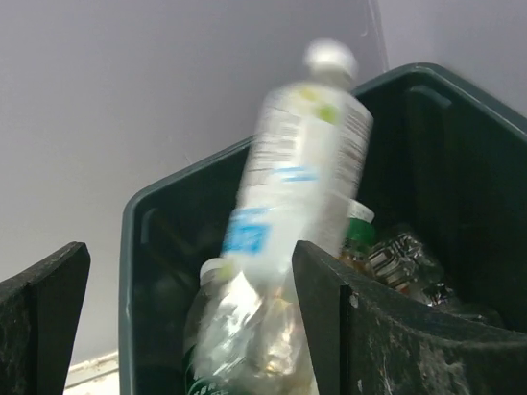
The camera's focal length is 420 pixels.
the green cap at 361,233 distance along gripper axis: 11 cm.
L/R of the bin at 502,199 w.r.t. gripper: Right.
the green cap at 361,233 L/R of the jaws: Right.
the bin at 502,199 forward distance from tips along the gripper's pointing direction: 9 cm.
